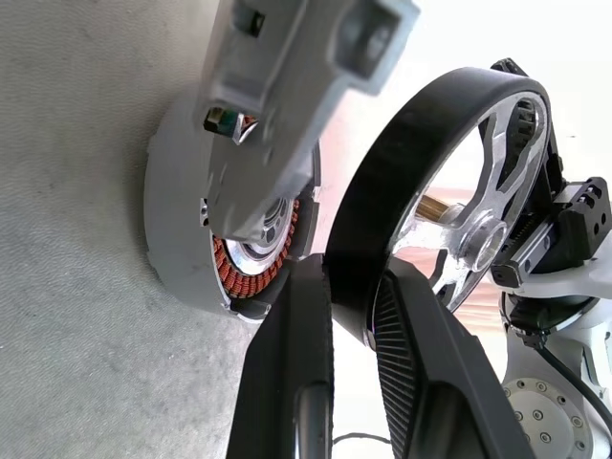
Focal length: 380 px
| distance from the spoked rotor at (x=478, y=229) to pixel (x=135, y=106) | 13cm |
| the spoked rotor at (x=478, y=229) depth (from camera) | 12cm |
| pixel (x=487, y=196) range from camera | 12cm |
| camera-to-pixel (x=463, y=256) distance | 12cm |
